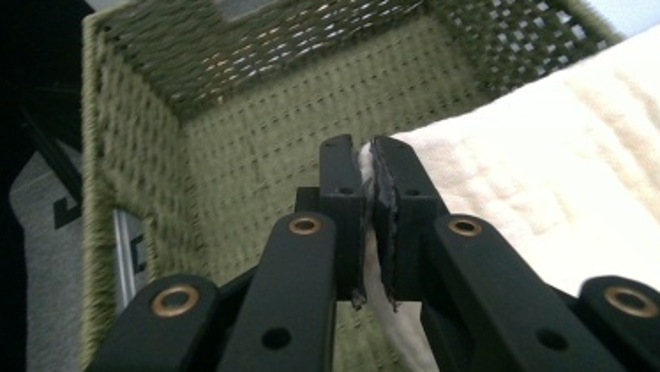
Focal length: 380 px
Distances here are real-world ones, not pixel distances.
1. Measure point column 360, row 196 to point column 484, row 67, straight line.
about 9.6 in
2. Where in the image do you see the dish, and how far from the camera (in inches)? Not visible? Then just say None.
None
3. Along the viewing direction, how far away is the basket floor near column 255, row 159? Not visible? Then just say None.
about 12.6 in
4. What's farther from the viewpoint: point column 424, row 215 or point column 27, row 119?
point column 27, row 119
